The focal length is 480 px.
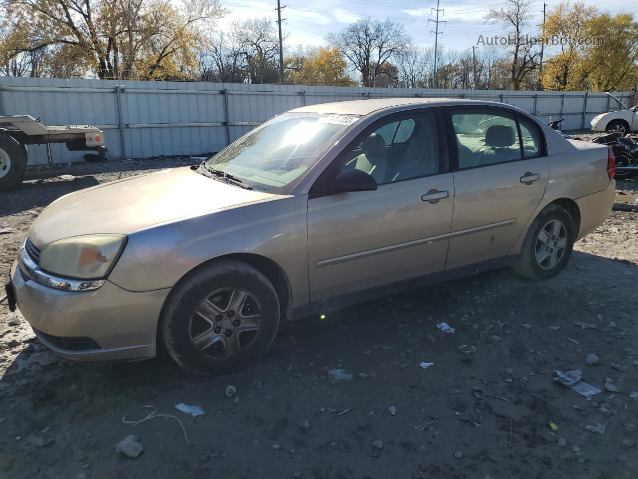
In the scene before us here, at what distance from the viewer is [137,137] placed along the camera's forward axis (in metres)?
15.7

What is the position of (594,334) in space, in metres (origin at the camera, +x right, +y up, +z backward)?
(2.10, -0.72, -3.68)

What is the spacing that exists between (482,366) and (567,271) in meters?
2.28

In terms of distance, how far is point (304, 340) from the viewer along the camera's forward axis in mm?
3604

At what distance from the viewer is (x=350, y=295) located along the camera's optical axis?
3477mm

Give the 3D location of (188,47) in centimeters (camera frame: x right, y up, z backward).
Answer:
(-889, 1302, -3284)

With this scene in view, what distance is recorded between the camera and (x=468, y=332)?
3.72 metres

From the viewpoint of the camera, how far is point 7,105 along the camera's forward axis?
13344mm

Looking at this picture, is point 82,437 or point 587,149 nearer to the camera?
point 82,437

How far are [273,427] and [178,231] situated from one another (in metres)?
1.21

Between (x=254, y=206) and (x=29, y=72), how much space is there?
4226 centimetres

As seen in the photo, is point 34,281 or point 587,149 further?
point 587,149

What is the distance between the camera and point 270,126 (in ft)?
13.9

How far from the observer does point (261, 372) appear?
10.4ft

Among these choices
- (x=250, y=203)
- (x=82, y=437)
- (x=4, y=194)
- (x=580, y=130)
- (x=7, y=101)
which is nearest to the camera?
(x=82, y=437)

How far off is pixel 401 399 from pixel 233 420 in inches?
38.9

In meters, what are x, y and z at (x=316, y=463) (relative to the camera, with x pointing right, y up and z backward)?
(-0.01, -1.10, -2.39)

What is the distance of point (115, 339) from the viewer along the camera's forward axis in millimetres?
2713

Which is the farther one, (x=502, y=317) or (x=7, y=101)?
(x=7, y=101)

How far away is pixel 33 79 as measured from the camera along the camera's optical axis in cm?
1368

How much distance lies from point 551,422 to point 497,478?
61cm

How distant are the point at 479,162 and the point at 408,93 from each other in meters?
20.1

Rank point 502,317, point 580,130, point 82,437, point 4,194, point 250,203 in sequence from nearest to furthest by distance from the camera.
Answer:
point 82,437 → point 250,203 → point 502,317 → point 4,194 → point 580,130
